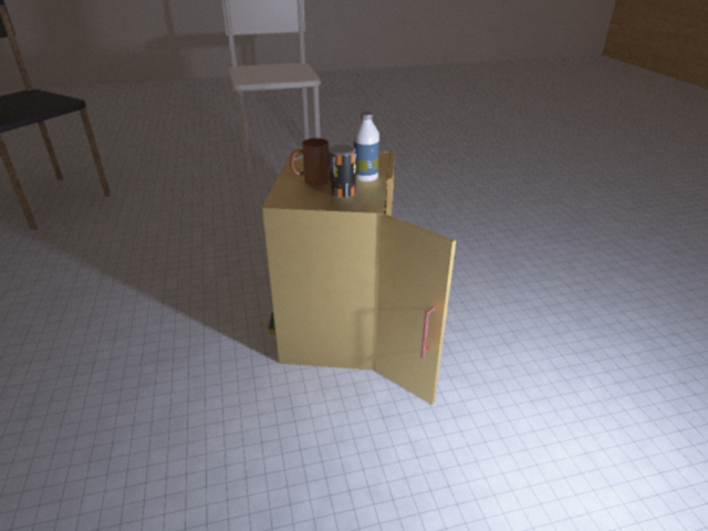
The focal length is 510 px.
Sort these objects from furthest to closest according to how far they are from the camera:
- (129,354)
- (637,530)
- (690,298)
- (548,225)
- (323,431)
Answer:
(548,225), (690,298), (129,354), (323,431), (637,530)

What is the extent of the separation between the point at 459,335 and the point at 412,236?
591mm

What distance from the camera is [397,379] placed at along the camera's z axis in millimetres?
1475

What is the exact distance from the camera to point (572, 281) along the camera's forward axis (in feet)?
6.292

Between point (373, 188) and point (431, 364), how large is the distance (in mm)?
491

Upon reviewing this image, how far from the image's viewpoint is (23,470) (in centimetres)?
125.4

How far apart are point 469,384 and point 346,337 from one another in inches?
15.08

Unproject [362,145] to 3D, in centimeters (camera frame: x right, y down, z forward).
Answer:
(2.2, -31.5, 134.3)

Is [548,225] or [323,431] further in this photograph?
[548,225]

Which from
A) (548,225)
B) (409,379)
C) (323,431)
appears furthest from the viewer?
(548,225)

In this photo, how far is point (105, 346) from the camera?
5.317ft

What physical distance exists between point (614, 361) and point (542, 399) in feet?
1.012

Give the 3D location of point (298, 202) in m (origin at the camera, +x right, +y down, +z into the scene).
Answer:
(-0.141, -0.157, 1.288)

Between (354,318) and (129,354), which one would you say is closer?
(354,318)

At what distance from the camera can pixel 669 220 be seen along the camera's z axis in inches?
91.00

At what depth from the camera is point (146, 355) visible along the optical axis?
5.208 feet

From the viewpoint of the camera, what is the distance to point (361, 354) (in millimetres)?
1506

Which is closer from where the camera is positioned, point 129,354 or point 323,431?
point 323,431

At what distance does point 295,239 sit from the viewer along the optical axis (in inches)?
51.40

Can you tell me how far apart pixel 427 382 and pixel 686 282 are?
3.912ft

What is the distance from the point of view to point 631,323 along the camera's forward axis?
1.716 metres

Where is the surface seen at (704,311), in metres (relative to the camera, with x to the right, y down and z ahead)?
(1.212, 0.159, 1.770)

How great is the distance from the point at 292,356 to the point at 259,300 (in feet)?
1.165
